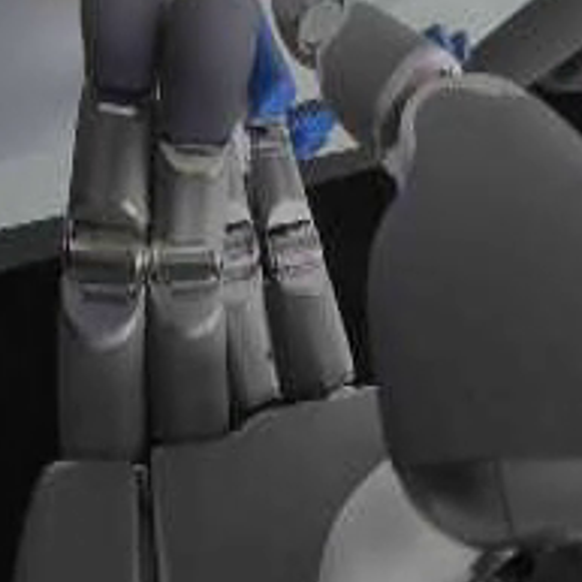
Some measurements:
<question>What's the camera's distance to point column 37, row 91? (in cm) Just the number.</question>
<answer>14.3</answer>
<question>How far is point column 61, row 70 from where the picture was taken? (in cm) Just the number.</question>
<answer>13.9</answer>
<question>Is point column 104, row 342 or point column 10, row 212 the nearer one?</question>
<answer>point column 104, row 342</answer>
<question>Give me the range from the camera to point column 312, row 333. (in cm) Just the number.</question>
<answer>11.2</answer>
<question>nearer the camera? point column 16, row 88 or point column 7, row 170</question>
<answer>point column 16, row 88</answer>
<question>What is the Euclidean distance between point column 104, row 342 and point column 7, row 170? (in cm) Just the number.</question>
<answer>15.8</answer>
